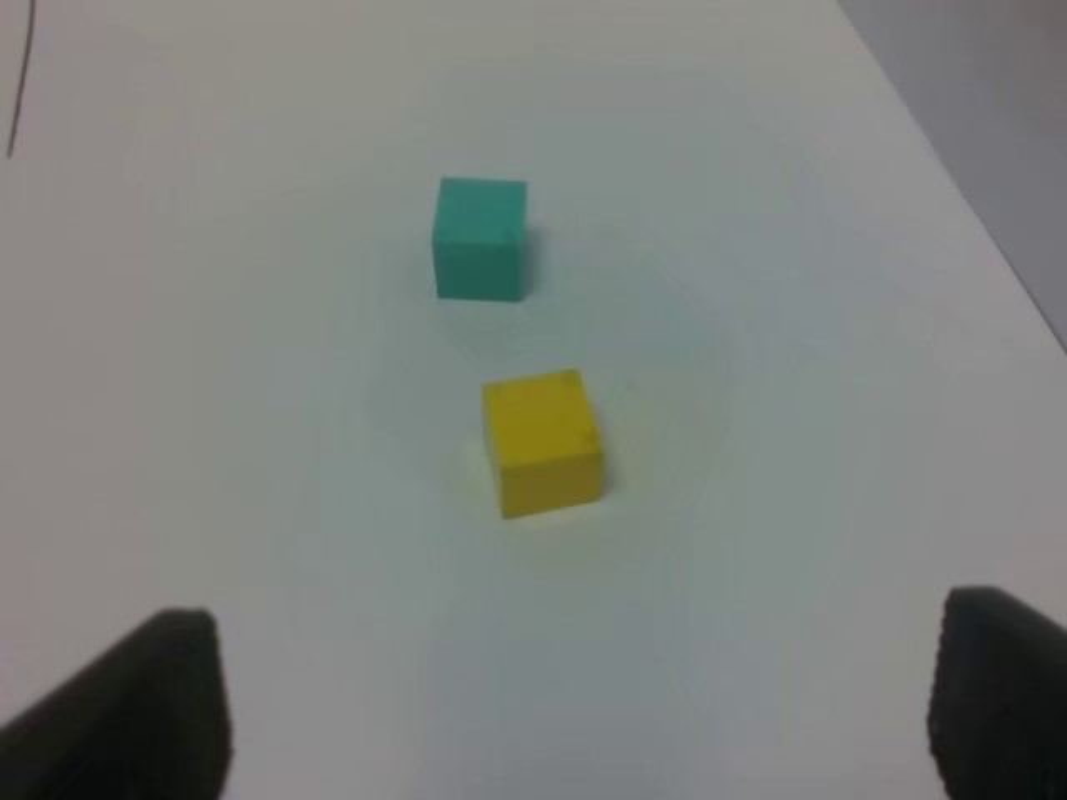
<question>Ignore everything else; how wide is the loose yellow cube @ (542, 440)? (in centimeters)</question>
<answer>4.3 cm</answer>
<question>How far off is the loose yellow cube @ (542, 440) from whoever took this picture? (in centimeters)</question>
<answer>39.6 cm</answer>
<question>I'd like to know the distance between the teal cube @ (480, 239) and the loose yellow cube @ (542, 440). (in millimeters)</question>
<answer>120 mm</answer>
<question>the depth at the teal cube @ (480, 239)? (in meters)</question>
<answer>0.470 m</answer>
